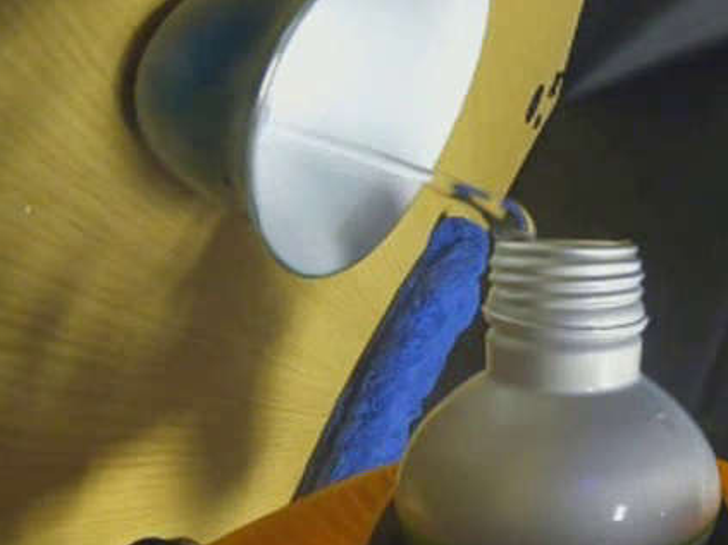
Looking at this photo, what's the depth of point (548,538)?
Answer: 2.9 inches
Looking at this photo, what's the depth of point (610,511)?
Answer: 2.9 inches
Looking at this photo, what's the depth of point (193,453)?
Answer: 6.5 inches
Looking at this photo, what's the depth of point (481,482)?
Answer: 3.3 inches
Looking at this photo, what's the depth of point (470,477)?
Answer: 3.4 inches
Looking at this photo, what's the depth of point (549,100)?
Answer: 20.9 inches
